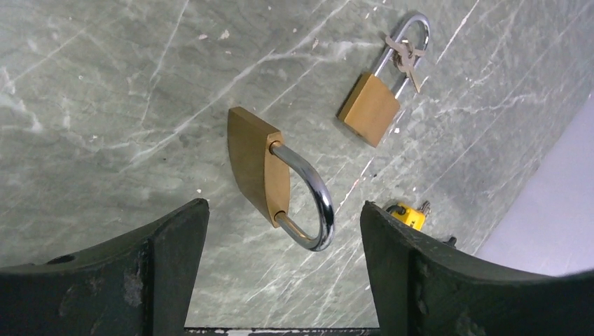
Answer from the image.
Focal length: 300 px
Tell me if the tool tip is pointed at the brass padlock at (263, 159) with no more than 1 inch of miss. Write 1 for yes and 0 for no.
1
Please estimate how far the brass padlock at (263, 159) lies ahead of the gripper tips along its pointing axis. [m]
0.033 meters
